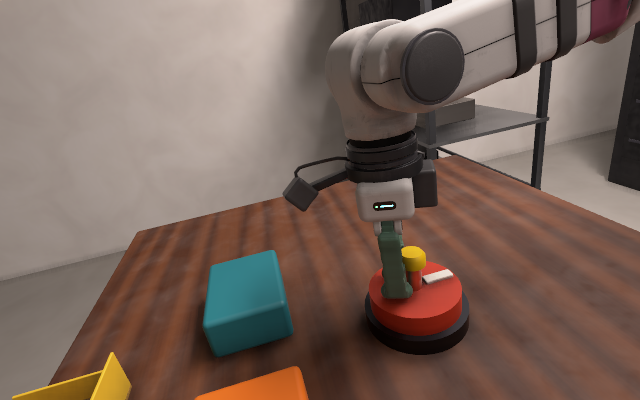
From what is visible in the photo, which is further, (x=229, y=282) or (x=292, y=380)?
(x=229, y=282)

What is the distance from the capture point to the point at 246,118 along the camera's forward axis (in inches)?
90.32

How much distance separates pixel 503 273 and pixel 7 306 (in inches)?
103.85

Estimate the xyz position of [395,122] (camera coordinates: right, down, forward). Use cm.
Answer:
(6.0, -6.2, 27.5)

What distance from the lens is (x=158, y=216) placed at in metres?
2.40

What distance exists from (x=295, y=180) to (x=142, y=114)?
218.6 centimetres

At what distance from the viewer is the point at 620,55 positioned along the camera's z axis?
9.028 feet

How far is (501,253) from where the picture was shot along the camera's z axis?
18.13 inches

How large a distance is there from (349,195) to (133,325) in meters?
0.44

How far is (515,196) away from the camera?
0.60 meters

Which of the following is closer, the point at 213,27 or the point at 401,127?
the point at 401,127

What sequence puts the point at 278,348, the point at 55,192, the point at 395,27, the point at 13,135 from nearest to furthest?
the point at 395,27 < the point at 278,348 < the point at 13,135 < the point at 55,192

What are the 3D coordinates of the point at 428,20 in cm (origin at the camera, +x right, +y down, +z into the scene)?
(6.4, -10.6, 20.4)

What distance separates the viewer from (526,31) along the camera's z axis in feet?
0.72

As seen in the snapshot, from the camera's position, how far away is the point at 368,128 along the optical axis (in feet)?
0.90

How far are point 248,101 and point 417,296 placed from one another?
6.953 ft

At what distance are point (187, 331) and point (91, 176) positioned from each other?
87.78 inches

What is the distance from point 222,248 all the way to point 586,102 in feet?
11.04

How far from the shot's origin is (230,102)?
2.24 meters

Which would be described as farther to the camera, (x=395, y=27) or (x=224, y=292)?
(x=224, y=292)

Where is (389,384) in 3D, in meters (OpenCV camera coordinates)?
(0.063, 0.168, 0.315)

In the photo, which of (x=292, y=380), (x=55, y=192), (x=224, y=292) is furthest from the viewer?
(x=55, y=192)

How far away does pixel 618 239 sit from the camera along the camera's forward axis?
447mm
